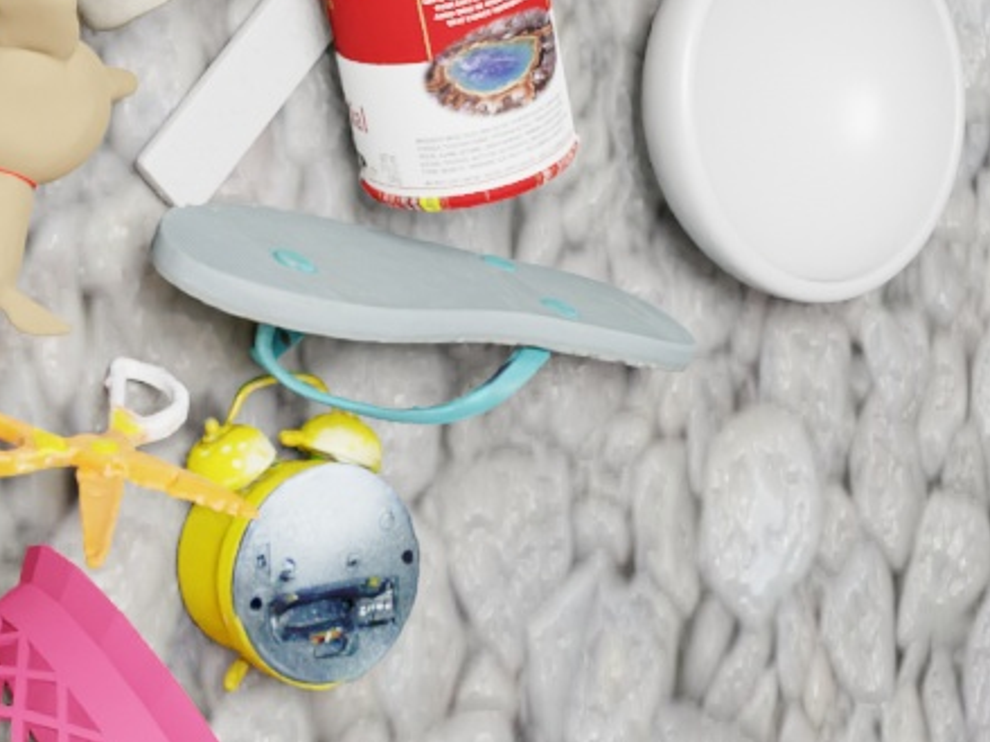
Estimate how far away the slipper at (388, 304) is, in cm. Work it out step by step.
Opposite edges: (151, 242), (690, 362)
Actual span across the line of sight ≈ 21.5 cm
Span in the image = sqrt((690 - 151)^2 + (362 - 242)^2) = 552 px
Focal length ≈ 2070 px
Depth = focal length * actual span / span in the image = 2070 * 21.5 / 552 = 80.6 cm
